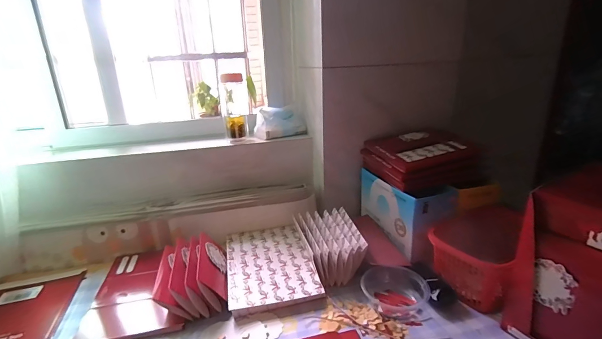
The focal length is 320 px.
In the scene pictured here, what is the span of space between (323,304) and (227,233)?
0.32 metres

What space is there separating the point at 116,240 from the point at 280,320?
17.46 inches

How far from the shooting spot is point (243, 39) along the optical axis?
1.18 meters

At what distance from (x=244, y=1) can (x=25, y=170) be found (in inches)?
32.61

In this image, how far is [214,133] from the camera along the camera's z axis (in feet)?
3.78

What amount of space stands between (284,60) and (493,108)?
83.9 cm

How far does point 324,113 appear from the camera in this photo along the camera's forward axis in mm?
788

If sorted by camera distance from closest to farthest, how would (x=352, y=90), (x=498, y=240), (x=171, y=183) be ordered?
(x=498, y=240)
(x=352, y=90)
(x=171, y=183)

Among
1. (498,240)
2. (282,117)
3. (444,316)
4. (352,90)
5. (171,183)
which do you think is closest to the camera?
(444,316)

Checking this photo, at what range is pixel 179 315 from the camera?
562mm

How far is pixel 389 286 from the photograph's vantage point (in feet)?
2.04

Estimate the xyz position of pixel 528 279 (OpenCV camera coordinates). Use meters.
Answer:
(0.333, 0.161, 0.471)

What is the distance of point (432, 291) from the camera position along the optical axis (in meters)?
0.59

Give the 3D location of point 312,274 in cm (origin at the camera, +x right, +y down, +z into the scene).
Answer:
(2.3, 21.1, 64.9)

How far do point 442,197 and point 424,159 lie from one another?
8.6cm

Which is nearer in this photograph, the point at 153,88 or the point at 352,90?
the point at 352,90

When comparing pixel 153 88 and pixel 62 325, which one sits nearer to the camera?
pixel 62 325

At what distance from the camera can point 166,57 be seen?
44.96 inches

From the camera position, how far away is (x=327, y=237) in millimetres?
677

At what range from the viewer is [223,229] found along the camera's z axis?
0.80 metres

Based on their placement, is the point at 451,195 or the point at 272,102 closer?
the point at 451,195

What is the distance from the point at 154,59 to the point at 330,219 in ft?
2.81

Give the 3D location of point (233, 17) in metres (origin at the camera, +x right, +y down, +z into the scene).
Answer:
(-0.241, -0.542, 1.153)
